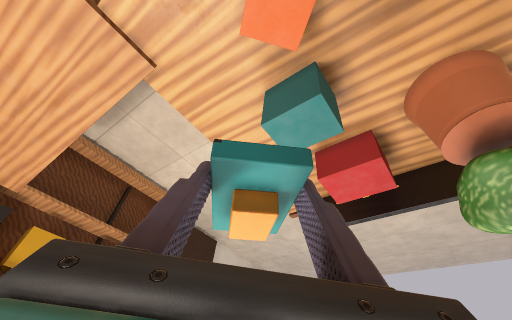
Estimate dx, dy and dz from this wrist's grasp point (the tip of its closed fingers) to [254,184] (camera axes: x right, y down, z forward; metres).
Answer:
(0.000, -0.001, -0.026)

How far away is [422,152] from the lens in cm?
91.1

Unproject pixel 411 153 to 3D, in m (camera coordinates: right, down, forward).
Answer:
(0.591, -0.025, 0.919)

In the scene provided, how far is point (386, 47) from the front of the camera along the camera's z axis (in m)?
0.658

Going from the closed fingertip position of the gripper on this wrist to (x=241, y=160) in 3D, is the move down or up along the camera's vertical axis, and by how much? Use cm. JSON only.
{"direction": "up", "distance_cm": 1.9}

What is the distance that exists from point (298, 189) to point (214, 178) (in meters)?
0.064

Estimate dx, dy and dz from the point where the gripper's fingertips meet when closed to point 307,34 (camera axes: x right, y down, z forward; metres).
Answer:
(0.140, -0.358, 0.446)

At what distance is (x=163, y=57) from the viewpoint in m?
0.737

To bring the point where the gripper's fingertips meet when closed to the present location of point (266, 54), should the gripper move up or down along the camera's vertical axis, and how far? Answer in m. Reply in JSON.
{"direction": "up", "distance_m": 0.326}

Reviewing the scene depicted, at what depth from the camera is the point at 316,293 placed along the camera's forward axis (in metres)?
0.070

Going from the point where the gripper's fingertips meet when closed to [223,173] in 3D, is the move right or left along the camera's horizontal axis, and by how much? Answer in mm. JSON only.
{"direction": "left", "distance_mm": 22}

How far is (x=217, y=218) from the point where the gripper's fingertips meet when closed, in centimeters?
5.9

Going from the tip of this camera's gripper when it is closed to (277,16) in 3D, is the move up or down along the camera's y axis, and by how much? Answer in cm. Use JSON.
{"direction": "up", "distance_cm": 32.9}

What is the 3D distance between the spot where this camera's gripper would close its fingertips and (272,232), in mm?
82

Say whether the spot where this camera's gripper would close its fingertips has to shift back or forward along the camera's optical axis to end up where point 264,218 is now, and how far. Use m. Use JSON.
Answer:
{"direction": "back", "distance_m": 0.025}

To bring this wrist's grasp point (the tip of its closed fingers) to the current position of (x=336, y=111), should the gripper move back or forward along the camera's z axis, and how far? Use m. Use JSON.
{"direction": "forward", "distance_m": 0.463}

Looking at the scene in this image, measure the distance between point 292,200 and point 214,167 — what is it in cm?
7.4

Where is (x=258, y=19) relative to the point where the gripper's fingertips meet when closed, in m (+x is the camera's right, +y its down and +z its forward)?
(0.006, -0.327, 0.323)

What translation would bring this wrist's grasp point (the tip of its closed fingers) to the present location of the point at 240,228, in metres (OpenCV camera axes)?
(-0.012, 0.037, -0.008)

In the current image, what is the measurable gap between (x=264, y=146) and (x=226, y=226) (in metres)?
0.119
